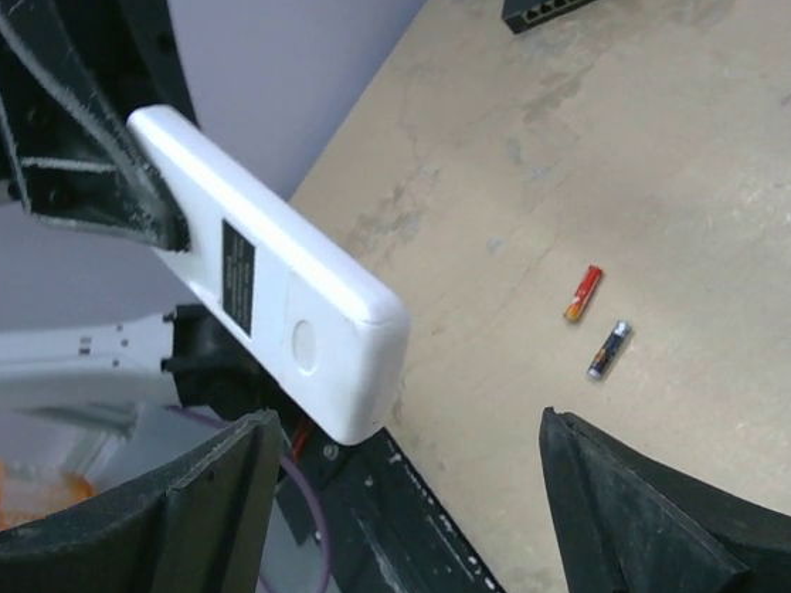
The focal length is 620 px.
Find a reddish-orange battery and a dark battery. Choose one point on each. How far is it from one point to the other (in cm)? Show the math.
Reddish-orange battery: pixel (593, 277), depth ≈ 44.2 cm
Dark battery: pixel (617, 338), depth ≈ 41.3 cm
Difference across the image ≈ 4.3 cm
Depth difference = 44.2 - 41.3 = 2.9 cm
Straight-line distance = √(difference across the image² + depth difference²) = √(4.3² + 2.9²) = 5.2 cm
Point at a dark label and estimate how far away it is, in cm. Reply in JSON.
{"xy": [237, 248], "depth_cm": 18.2}
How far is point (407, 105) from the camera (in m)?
0.686
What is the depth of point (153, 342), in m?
0.495
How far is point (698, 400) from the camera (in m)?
0.370
